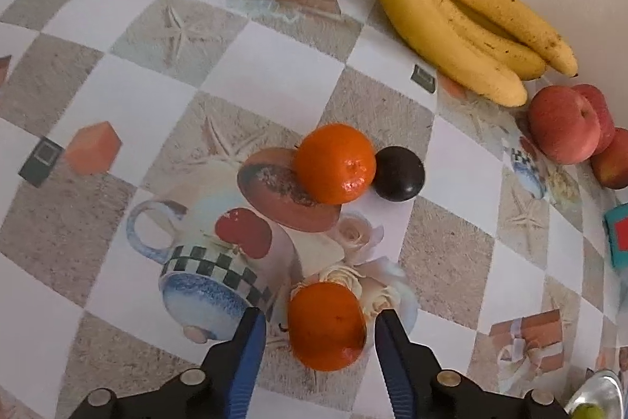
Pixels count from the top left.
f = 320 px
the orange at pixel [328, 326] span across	0.03 meters
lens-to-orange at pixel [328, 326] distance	0.11 meters
